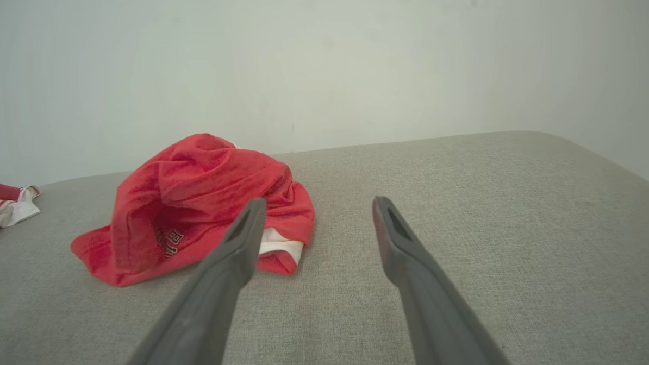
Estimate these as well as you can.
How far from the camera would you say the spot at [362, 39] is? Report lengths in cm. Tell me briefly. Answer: Its depth is about 53.9 centimeters.
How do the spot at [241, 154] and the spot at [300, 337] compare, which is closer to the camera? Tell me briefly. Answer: Should be the spot at [300, 337].
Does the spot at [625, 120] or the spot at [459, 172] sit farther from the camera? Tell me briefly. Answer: The spot at [625, 120] is the more distant one.
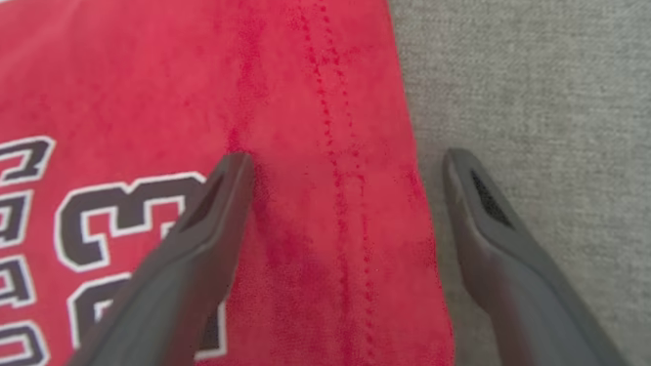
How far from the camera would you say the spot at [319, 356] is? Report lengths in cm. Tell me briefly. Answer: Its depth is about 9.8 centimeters.
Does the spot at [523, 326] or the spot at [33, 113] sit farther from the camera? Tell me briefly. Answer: The spot at [33, 113] is the more distant one.
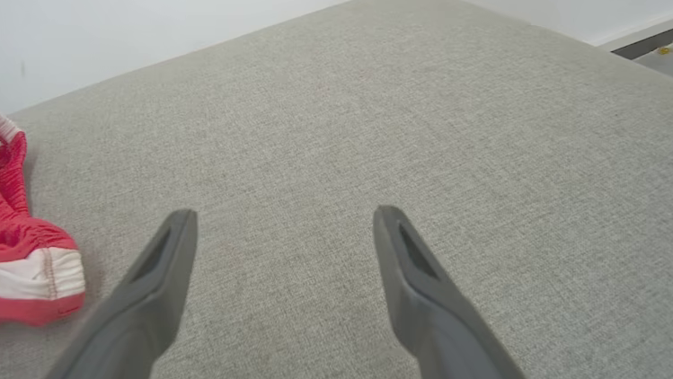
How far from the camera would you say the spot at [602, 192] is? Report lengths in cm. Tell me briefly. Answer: Its depth is about 20.7 centimeters.
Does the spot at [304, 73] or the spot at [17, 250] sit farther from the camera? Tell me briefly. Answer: The spot at [304, 73] is the more distant one.
